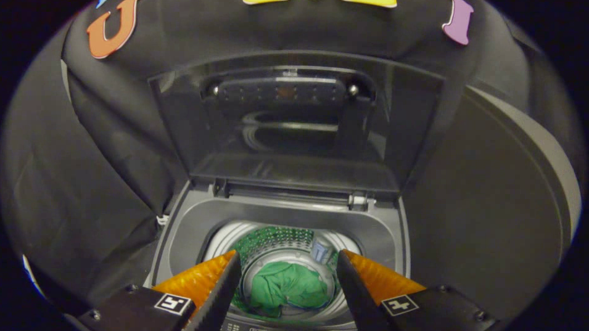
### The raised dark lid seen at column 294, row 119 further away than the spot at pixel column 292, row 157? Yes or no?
No.

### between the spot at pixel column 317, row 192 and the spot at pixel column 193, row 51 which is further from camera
The spot at pixel column 193, row 51.

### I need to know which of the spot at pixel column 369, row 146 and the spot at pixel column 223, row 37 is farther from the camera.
The spot at pixel column 223, row 37.

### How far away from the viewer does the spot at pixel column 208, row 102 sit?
~19.9cm.

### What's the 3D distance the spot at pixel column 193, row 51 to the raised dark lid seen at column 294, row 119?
~45.6cm.

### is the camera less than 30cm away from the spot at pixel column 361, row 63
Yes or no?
Yes.

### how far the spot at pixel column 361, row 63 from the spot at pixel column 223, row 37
~42.8cm.

